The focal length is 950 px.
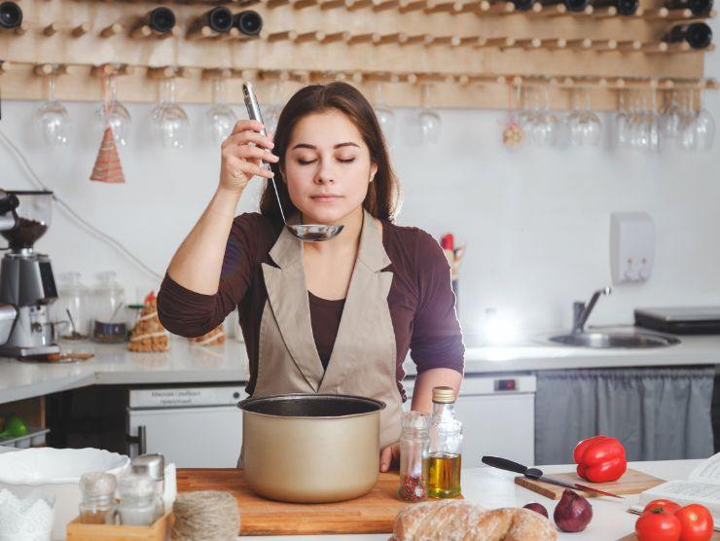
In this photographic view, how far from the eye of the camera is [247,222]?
200cm

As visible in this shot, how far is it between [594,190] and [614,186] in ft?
0.30

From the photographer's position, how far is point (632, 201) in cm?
401

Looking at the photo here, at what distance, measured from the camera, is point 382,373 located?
77.7 inches

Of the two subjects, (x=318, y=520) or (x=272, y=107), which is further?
(x=272, y=107)

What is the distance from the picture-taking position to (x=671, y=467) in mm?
1884

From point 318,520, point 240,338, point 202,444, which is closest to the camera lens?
point 318,520

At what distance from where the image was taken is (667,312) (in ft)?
12.5

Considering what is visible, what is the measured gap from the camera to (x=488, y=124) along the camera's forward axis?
3852mm

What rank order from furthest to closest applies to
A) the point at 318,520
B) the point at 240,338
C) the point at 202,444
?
the point at 240,338 > the point at 202,444 > the point at 318,520

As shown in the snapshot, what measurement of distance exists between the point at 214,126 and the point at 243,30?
0.37 m

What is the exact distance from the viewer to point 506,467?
177cm

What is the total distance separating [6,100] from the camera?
3412mm

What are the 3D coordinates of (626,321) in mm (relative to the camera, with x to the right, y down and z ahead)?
(1122, 215, 4008)

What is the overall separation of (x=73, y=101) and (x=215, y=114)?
0.55 m

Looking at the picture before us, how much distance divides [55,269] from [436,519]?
2537 millimetres

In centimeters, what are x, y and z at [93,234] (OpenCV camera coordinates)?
(-99, -14, 353)

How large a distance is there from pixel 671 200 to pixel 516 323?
2.83 feet

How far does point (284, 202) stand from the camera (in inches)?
81.0

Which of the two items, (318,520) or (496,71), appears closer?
(318,520)

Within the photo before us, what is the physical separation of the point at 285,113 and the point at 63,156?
1786 millimetres

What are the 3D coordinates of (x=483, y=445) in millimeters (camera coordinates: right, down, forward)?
(411, 583, 3174)

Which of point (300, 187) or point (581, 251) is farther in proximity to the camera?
point (581, 251)
